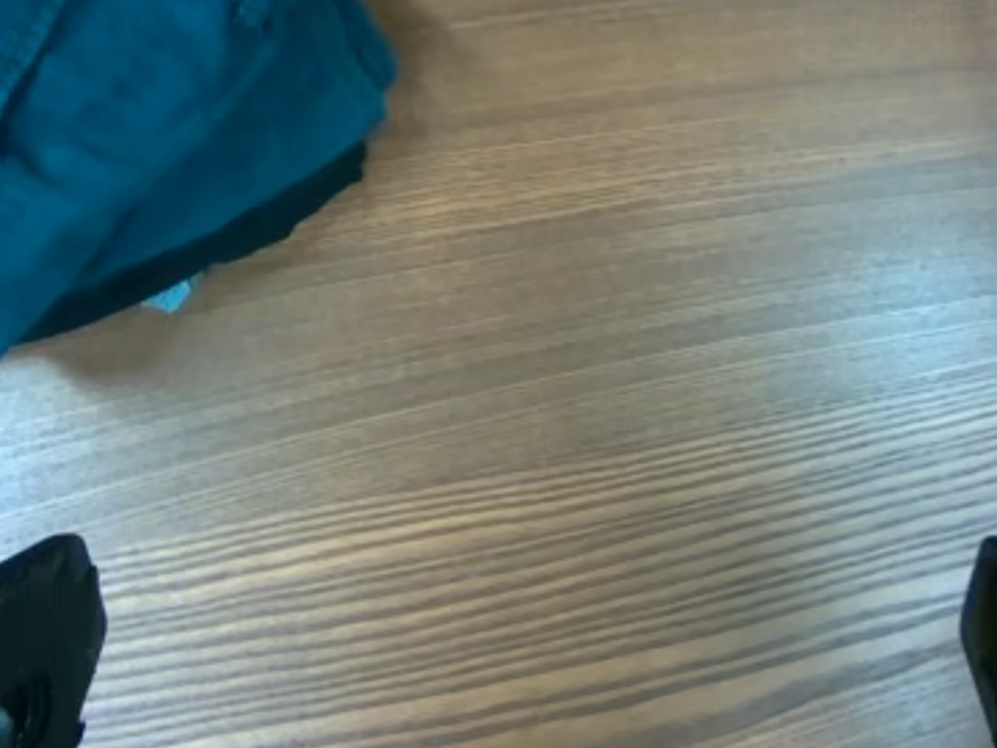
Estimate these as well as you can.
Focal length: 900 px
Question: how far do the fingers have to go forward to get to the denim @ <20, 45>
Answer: Approximately 8.7 in.

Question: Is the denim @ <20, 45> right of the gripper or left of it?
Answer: I'd say left.

